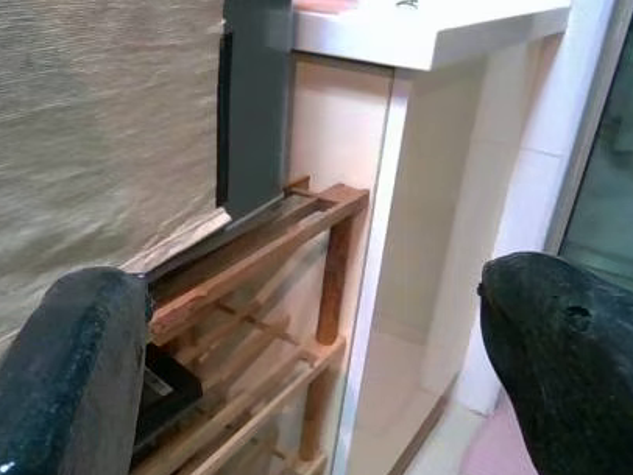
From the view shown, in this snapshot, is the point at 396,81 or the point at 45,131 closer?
the point at 45,131

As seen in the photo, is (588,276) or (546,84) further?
(546,84)

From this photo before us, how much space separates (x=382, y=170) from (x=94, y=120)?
354 mm

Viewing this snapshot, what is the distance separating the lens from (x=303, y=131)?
0.658m

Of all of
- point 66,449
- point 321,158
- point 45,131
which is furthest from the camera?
point 321,158

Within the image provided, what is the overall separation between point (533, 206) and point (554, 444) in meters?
1.041

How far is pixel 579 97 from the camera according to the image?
99.3cm

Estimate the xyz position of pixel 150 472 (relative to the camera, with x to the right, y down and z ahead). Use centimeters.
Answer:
(-14.2, 20.0, 52.5)

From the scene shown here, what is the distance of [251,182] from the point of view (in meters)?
0.505

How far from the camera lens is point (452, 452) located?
3.850 feet

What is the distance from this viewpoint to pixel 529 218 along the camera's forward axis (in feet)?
3.530

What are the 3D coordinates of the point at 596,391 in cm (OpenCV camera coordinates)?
(3.1, 1.7, 7.2)

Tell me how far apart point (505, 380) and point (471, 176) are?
0.803 m

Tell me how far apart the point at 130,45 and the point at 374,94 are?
1.027 ft

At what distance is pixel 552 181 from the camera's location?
1.044m

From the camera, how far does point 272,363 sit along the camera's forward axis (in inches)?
28.63

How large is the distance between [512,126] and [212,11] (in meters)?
0.672

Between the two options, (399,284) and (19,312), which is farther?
(399,284)

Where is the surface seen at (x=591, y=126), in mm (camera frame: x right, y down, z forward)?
(449, -182, 1063)

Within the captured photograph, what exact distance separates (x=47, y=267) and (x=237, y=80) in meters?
0.192

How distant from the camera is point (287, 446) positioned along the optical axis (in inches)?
31.99

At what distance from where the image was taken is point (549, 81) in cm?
99.9

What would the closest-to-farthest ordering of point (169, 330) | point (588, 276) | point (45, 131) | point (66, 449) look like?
point (66, 449)
point (588, 276)
point (45, 131)
point (169, 330)
